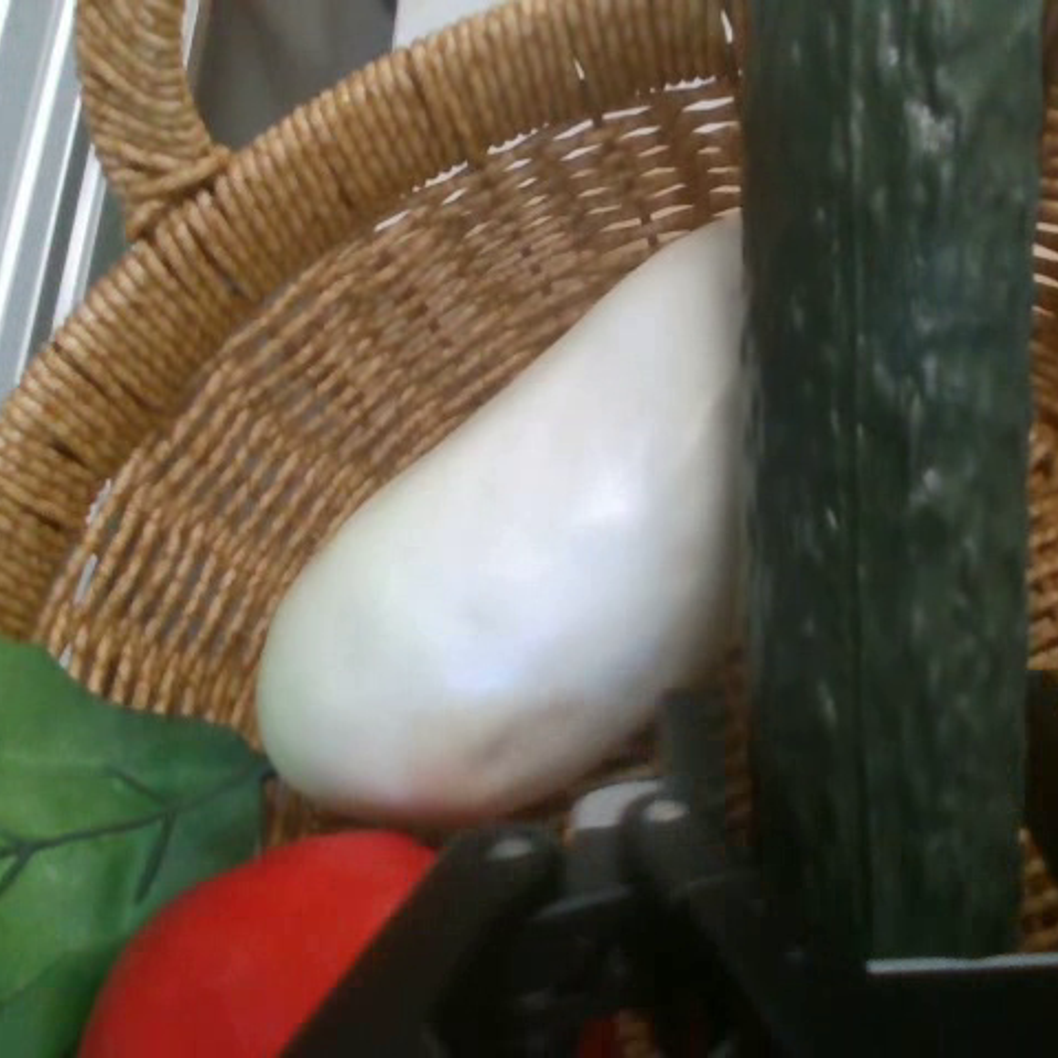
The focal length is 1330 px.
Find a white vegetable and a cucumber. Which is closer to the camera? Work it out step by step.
White vegetable: pixel (512, 598), depth ~ 19.7 cm
Cucumber: pixel (884, 488), depth ~ 16.4 cm
Compare the depths: 16.4 < 19.7
Closer: cucumber
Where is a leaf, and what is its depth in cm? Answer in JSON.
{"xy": [47, 818], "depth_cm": 21.0}
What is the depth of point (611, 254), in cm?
25.0
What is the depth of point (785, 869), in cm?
17.4
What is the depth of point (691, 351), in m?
0.204
